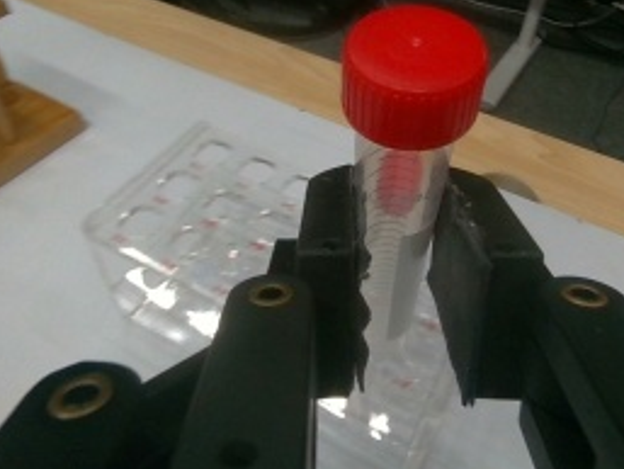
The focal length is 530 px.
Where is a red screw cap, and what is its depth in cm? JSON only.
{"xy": [413, 59], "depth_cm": 6.1}
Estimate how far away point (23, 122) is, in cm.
34.1
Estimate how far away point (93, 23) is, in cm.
50.4
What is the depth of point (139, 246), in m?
0.207
